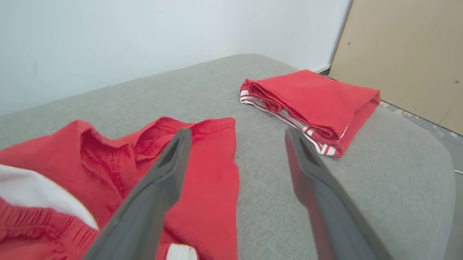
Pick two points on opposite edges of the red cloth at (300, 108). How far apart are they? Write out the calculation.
Actual size ≈ 19.7 cm
Edges: (240, 91), (361, 125)
Size in pixels = √((361 - 240)² + (125 - 91)²) = 126 px
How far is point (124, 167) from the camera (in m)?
0.19
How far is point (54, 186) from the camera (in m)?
0.17
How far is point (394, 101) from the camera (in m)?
1.18
